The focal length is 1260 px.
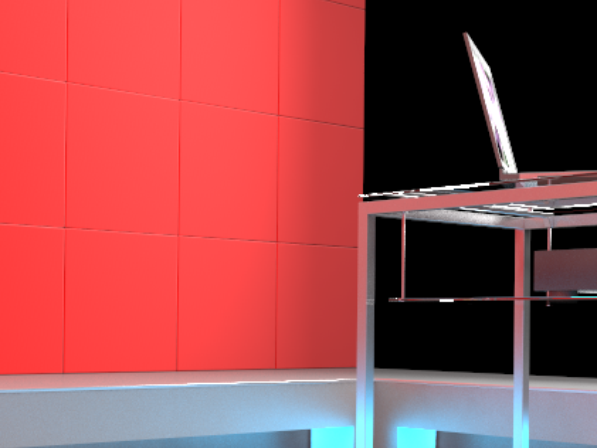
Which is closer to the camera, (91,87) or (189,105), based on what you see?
(91,87)

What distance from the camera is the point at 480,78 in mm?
2449

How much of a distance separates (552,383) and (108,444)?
4.65ft

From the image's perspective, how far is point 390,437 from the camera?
13.4 ft

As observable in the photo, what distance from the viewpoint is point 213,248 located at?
473 cm

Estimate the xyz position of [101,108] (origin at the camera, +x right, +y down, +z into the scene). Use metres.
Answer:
(-0.69, -0.40, 4.40)

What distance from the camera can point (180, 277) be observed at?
15.1 ft

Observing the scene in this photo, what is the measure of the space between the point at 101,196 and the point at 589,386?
1754 mm

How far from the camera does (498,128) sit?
2557mm

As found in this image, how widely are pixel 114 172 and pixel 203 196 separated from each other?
417 millimetres

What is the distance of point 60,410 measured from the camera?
3.28 m

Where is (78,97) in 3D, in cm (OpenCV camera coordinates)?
(-76, -44, 434)

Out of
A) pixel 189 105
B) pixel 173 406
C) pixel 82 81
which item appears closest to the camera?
pixel 173 406

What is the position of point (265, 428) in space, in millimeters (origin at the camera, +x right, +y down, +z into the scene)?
(-99, 622, 3792)

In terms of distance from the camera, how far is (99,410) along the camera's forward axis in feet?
11.0

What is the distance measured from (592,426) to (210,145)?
1.87m

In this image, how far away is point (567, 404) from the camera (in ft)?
11.9

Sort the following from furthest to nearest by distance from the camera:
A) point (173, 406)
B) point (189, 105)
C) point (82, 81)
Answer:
1. point (189, 105)
2. point (82, 81)
3. point (173, 406)

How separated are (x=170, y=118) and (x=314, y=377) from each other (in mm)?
1125

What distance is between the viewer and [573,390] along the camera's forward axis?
11.8 feet

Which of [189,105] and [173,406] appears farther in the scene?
[189,105]

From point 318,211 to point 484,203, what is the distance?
2800 millimetres

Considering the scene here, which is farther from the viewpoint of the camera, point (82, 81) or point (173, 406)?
point (82, 81)
